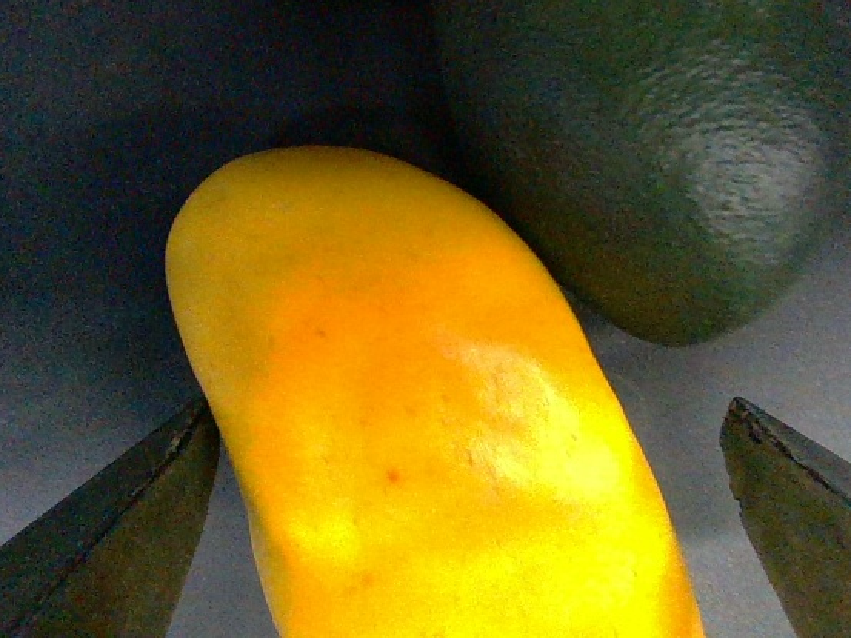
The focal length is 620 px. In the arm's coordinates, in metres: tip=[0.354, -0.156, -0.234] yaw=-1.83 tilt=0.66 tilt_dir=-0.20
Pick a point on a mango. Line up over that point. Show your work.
Mango: pixel (422, 471)
Where the gripper would land: (454, 413)
Error right in the image ≈ -0.005 m
Error up in the image ≈ -0.005 m
Image right, in the arm's axes = (cos(yaw), sin(yaw)) = (cos(-1.83), sin(-1.83)) = (-0.256, -0.967)
Image up, in the arm's axes = (-sin(yaw), cos(yaw)) = (0.967, -0.256)
Move = error right × image right + error up × image up = -0.005 × (-0.256, -0.967) + (-0.005) × (0.967, -0.256) = (-0.004, 0.006) m
Goal = tip + move = (0.354, -0.156) + (-0.004, 0.006) = (0.350, -0.150) m
Distance to move = √((-0.004)² + 0.006²) = 0.007 m
Lined up before the move (within 0.02 m)? 0.007 < 0.02, so yes
